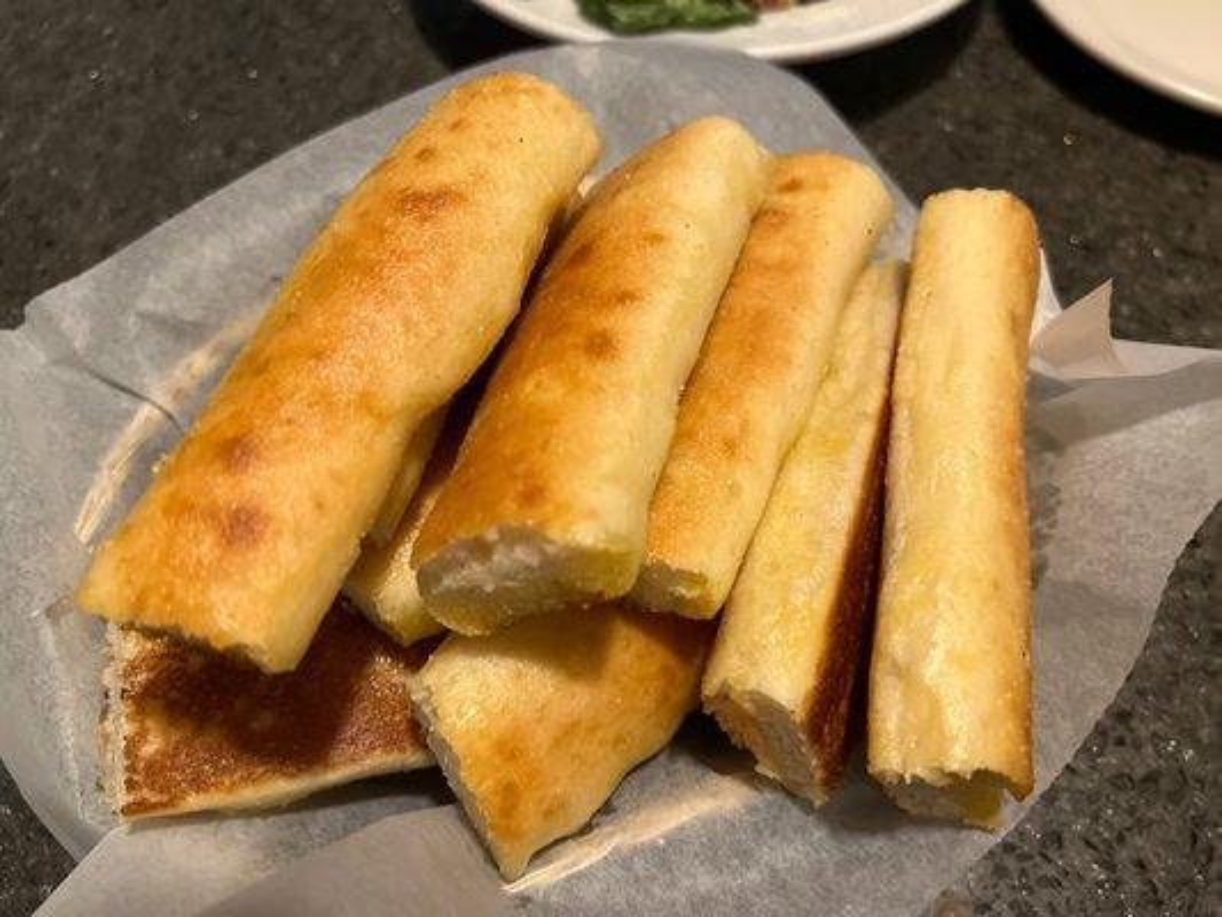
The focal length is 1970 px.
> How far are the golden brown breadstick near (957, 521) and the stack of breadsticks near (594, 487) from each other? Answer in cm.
7.3 centimeters
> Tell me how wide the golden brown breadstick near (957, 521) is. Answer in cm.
2.6 centimeters
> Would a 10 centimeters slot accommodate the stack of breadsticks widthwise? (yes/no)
no
